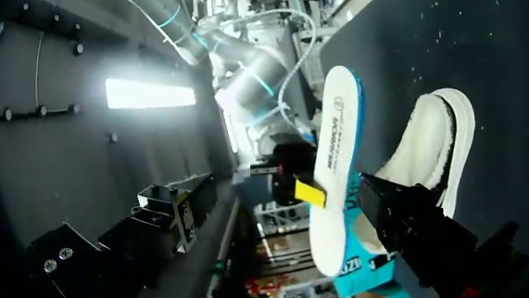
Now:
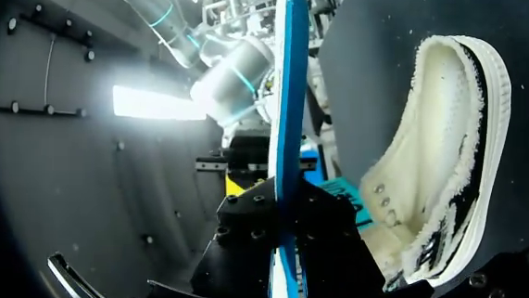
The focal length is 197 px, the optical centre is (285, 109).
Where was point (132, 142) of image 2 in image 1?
[125, 133]
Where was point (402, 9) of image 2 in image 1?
[408, 50]
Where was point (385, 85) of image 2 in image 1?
[386, 99]
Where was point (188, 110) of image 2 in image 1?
[178, 97]
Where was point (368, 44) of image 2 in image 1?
[374, 63]
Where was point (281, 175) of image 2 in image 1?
[350, 183]
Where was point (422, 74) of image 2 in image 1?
[418, 113]
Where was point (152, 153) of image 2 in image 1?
[145, 142]
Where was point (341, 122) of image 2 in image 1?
hidden
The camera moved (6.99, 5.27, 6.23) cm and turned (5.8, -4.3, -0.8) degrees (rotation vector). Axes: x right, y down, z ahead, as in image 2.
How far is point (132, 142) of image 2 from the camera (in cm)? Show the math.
Same point in image 1: (125, 133)
Lens distortion: too large to triangulate
Depth ≈ 218.3 cm
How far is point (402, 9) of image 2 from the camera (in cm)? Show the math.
Same point in image 1: (408, 50)
Lens distortion: too large to triangulate
Depth ≈ 17.2 cm
